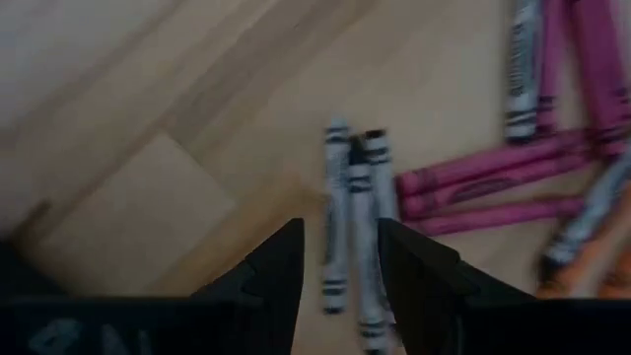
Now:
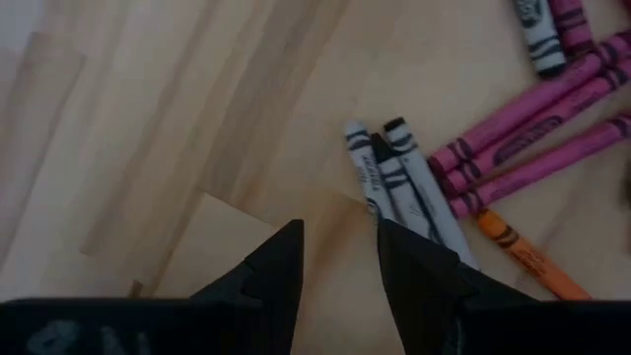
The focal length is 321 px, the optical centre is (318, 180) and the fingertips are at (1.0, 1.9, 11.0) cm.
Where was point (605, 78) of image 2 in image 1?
[555, 162]
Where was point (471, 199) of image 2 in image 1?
[422, 226]
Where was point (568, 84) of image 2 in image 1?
[526, 156]
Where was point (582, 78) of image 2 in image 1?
[538, 155]
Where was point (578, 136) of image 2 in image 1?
[519, 202]
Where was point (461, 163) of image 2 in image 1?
[423, 191]
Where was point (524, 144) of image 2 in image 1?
[479, 193]
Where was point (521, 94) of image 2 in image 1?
[488, 149]
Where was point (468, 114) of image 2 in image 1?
[440, 150]
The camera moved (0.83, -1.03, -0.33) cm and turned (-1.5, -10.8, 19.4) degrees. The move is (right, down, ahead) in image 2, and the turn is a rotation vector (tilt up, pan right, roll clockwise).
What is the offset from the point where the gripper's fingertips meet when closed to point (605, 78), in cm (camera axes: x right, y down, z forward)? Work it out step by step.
Match in image 1: (555, 162)
Lens distortion: small
Corrected for the turn = (555, 162) rotated by (1.5, 10.8, -19.4) degrees = (639, 46)
Shift in x = 639 - 605 = 34 px
Pixels from centre = 639 - 318 = 321 px
Depth = (focal length * move right - pixels from centre * move ahead) / shift = (321 * 0.83 - 321 * (-0.33)) / 34 = (266.43 - (-105.93)) / 34 = 372.36 / 34 = 11.0 cm
Right of the camera ≈ 10.0 cm
Down from the camera ≈ -3.5 cm
From the fingertips = (right, down, depth) - fingertips = (10.0, -3.5, 11.0) - (1.0, 1.9, 11.0) = (9.0, -5.4, 0.0) cm
Would closing now pinch that exact spot? no
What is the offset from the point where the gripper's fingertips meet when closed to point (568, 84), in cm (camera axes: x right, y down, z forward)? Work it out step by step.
Match in image 1: (526, 156)
Lens distortion: small
Corrected for the turn = (526, 156) rotated by (1.5, 10.8, -19.4) degrees = (599, 53)
Shift in x = 599 - 568 = 31 px
Pixels from centre = 599 - 318 = 281 px
Depth = (focal length * move right - pixels from centre * move ahead) / shift = (321 * 0.83 - 281 * (-0.33)) / 31 = (266.43 - (-92.73)) / 31 = 359.16 / 31 = 11.6 cm
Right of the camera ≈ 9.2 cm
Down from the camera ≈ -3.5 cm
From the fingertips = (right, down, depth) - fingertips = (9.2, -3.5, 11.6) - (1.0, 1.9, 11.0) = (8.2, -5.4, 0.6) cm
Would closing now pinch that exact spot? no
